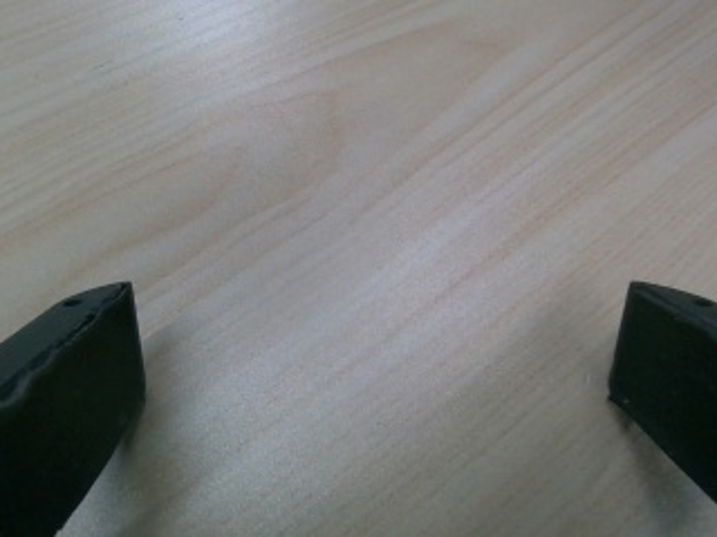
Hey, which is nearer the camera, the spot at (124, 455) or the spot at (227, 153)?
The spot at (124, 455).
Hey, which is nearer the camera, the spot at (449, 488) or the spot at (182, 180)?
The spot at (449, 488).
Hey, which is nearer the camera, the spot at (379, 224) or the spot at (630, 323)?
The spot at (630, 323).
